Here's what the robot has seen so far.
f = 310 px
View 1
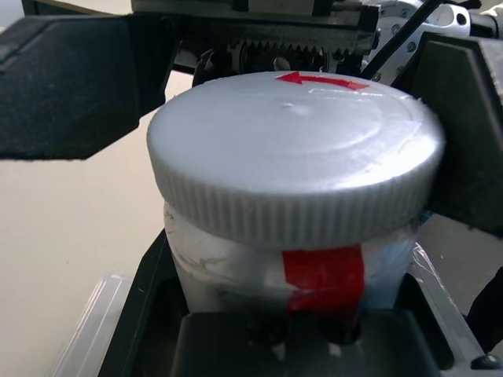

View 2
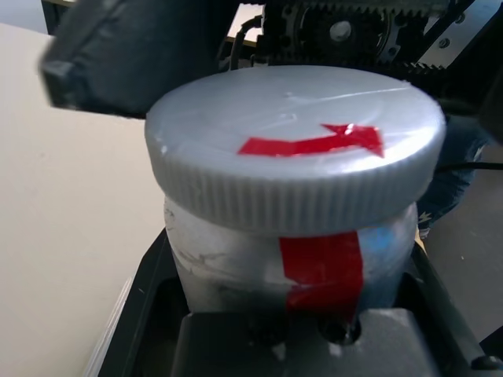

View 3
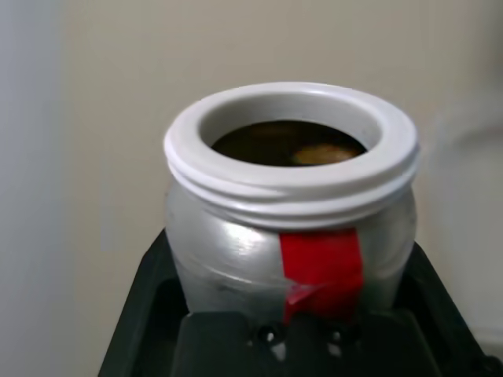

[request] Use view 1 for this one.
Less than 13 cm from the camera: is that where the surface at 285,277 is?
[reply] yes
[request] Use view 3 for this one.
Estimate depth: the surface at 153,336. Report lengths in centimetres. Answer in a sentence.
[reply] It's roughly 7.1 cm from the lens.
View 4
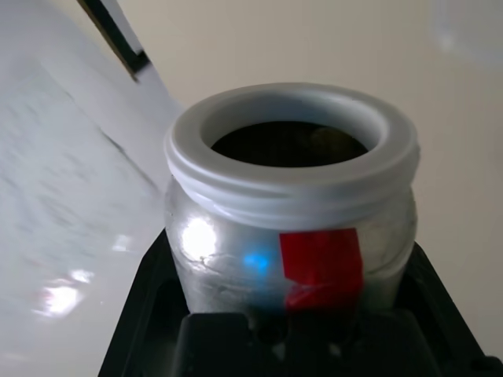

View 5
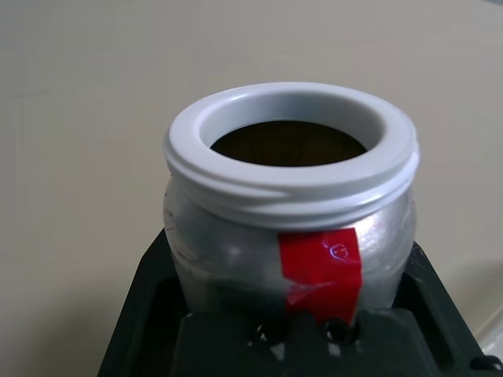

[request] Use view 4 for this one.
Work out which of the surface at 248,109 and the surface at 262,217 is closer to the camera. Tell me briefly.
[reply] The surface at 262,217, it seems.
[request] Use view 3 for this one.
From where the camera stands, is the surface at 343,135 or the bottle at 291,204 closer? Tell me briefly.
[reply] Looks like the bottle at 291,204.
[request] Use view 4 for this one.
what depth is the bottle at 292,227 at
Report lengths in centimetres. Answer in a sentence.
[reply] It's roughly 6.4 cm from the lens.
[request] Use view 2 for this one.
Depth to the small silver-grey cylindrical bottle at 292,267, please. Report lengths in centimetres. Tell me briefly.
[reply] Roughly 6.1 cm.
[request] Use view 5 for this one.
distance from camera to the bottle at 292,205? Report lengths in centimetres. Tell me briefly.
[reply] Roughly 6.1 cm from the viewpoint.
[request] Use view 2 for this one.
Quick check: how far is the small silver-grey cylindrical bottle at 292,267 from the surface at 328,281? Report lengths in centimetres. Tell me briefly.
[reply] Approximately 0.8 cm.
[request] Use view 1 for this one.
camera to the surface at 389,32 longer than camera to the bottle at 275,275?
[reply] yes
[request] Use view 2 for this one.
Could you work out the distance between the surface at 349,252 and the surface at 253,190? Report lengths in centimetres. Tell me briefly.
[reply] Best guess: 2.4 cm.
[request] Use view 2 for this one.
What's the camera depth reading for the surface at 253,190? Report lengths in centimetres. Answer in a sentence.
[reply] It's about 5.4 cm away.
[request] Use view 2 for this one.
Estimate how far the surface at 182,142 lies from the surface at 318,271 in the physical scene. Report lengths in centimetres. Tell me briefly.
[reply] Roughly 3.7 cm in a straight line.
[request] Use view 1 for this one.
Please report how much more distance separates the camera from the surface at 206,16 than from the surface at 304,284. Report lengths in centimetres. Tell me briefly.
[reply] Something like 4.8 cm.
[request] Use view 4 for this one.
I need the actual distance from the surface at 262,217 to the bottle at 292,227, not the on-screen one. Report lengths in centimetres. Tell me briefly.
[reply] Approximately 0.7 cm.
